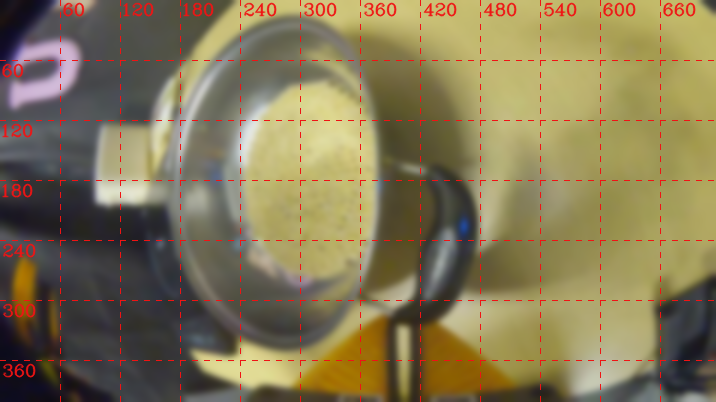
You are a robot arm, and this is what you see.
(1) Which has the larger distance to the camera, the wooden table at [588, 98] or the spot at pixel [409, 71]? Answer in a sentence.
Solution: The spot at pixel [409, 71] is further.
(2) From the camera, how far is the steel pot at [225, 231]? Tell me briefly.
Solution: 29 centimetres from the camera.
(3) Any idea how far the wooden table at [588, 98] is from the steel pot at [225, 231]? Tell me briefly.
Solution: Straight line: 36 centimetres.
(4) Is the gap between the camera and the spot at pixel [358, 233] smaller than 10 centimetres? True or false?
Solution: false
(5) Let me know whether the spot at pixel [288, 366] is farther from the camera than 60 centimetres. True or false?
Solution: false
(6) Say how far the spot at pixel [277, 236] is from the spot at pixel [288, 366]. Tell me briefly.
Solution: Around 22 centimetres.
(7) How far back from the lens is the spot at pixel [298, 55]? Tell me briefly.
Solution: 21 centimetres, roughly.
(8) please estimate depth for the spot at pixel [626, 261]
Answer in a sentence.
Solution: I'd estimate 11 centimetres.
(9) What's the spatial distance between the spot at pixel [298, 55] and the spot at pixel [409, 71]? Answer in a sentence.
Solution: The distance is about 10 centimetres.
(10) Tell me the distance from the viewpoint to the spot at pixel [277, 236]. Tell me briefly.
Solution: 27 centimetres.
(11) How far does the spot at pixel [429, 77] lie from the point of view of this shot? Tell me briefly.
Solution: 18 centimetres.
